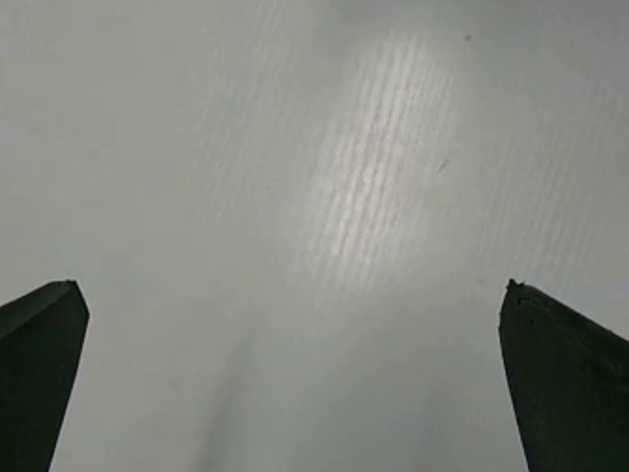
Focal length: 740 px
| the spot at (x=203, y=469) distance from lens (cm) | 34.9 |
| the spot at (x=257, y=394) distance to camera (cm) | 34.9 |
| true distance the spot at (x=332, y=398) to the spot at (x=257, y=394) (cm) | 3.5 |
